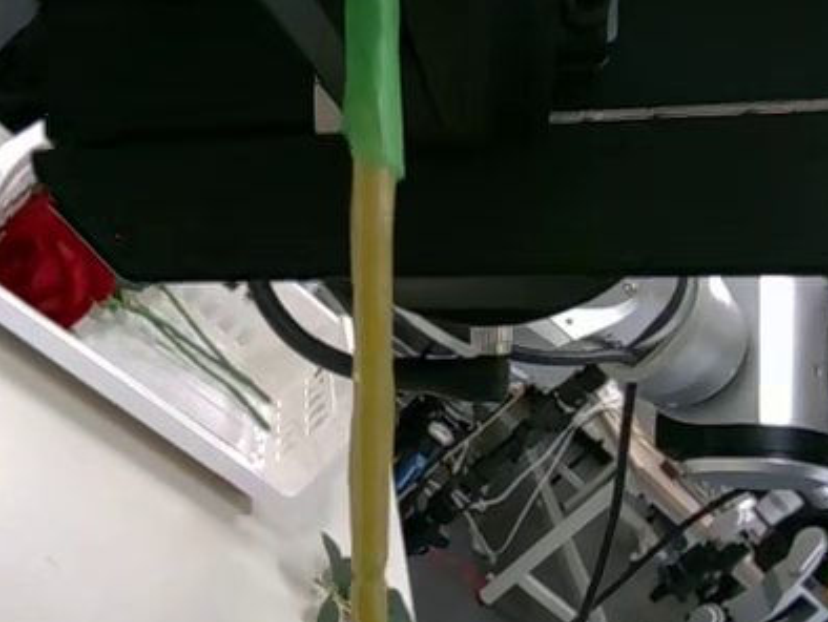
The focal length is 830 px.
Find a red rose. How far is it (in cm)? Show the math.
Location: (34, 255)
Endpoints: (7, 221), (84, 312)
Size in the image = sqrt((84 - 7)^2 + (312 - 221)^2) = 119 px
Actual size: about 9.8 cm
Distance = focal length * actual size / size in the image = 830 * 9.8 / 119 = 68.4 cm
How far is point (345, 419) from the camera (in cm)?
73.7
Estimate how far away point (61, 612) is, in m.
0.48
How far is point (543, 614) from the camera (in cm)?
310.6
